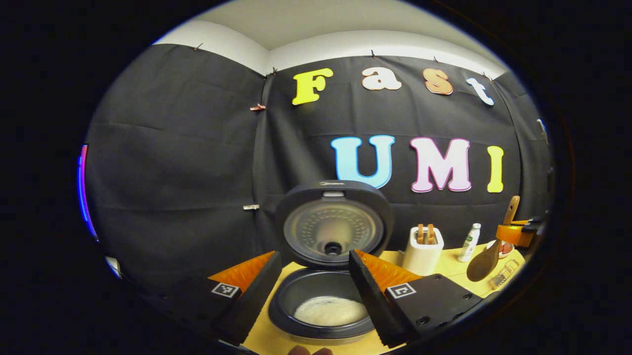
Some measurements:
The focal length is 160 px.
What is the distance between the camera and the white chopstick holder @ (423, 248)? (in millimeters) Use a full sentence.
Along the camera's viewing axis, the white chopstick holder @ (423, 248) is 388mm out.
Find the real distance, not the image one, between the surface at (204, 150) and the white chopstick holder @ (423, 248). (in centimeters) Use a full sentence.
From the surface at (204, 150) to the white chopstick holder @ (423, 248) it is 105.5cm.
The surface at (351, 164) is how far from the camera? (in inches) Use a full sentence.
The distance between the lens and the surface at (351, 164) is 31.7in.
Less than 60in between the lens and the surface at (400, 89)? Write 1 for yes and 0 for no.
1
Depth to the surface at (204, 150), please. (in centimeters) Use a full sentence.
The range from the camera to the surface at (204, 150) is 64.8cm.
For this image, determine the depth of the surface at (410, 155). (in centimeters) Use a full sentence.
From the lens, the surface at (410, 155) is about 68.4cm away.
